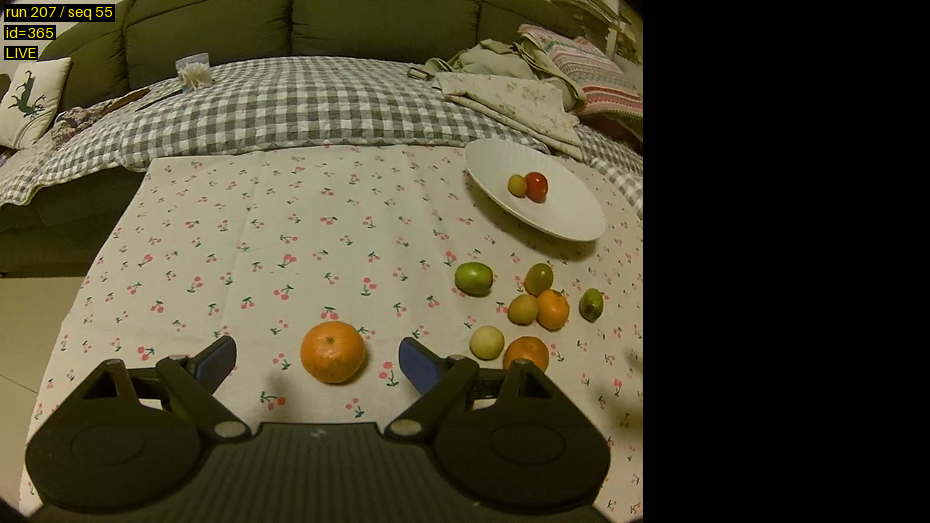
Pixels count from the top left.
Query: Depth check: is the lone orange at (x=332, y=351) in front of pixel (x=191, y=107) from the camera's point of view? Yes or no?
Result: Yes.
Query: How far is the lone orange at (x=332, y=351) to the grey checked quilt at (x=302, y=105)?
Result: Somewhere around 36.4 cm.
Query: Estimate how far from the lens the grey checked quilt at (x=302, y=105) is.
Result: The depth is 39.3 cm.
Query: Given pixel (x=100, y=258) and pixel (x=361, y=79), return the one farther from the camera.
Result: Farther: pixel (x=361, y=79)
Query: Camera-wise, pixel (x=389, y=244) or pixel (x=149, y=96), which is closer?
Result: That's pixel (x=389, y=244).
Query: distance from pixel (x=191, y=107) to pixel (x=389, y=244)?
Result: They're about 38.1 cm apart.
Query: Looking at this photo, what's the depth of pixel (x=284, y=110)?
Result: Maybe 39.1 cm.
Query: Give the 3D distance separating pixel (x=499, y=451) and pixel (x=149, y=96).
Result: I get 90.5 cm.
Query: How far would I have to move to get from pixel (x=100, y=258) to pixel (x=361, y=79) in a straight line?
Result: Estimated: 49.7 cm.
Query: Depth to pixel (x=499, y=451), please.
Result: 4.6 cm from the camera.
